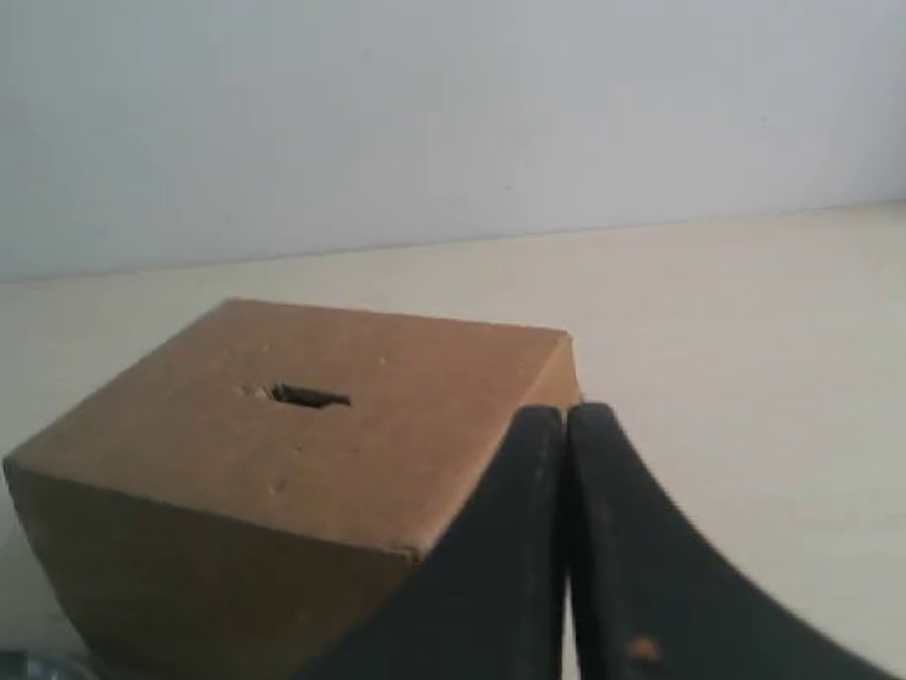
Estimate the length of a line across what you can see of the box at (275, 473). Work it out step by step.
Actual size ≈ 21.3 cm
Edge pixels: (72, 620), (483, 323)
Size in the image = √((483 − 72)² + (620 − 323)²) = 507 px
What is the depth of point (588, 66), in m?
0.663
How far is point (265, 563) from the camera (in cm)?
28.8
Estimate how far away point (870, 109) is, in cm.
65.6
